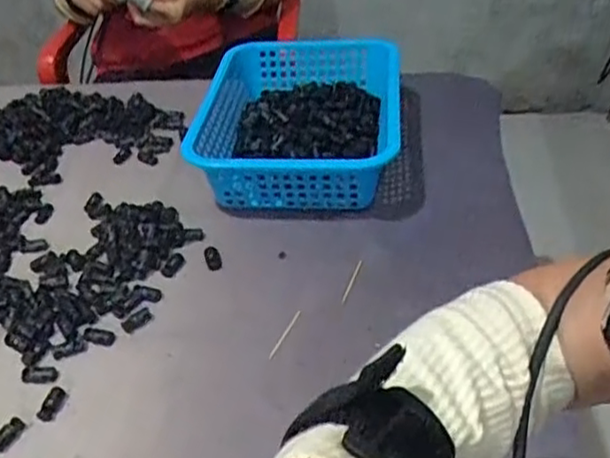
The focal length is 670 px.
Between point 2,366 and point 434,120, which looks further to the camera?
point 434,120

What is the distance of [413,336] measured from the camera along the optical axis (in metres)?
0.282

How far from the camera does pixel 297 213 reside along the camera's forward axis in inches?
27.90

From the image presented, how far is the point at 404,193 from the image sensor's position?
2.379 ft

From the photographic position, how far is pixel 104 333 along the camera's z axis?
1.927 ft

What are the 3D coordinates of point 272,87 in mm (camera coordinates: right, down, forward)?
(-43, -186, 878)

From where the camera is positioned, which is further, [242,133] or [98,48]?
[98,48]

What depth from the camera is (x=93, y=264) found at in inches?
25.93

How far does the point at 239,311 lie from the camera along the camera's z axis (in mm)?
603

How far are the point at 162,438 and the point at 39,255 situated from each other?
26.8 cm

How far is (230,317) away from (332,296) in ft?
0.320

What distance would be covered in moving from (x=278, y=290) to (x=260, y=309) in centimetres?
3.2

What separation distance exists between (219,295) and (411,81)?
1.391 ft

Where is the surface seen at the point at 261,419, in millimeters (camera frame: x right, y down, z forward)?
(-33, 145, 511)

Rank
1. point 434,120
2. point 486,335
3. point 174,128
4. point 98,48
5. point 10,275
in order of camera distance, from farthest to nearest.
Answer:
1. point 98,48
2. point 434,120
3. point 174,128
4. point 10,275
5. point 486,335

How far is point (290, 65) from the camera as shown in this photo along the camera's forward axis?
86.6cm

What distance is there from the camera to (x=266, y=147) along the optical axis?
2.568 ft

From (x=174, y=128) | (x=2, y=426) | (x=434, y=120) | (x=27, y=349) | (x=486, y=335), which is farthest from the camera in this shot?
(x=434, y=120)

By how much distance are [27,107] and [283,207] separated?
425 mm

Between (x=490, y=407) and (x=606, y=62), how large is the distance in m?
1.719

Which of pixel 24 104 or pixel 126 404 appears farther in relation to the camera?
pixel 24 104

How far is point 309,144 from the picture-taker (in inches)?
29.68

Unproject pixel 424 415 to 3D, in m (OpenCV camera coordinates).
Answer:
(0.042, 0.065, 0.238)
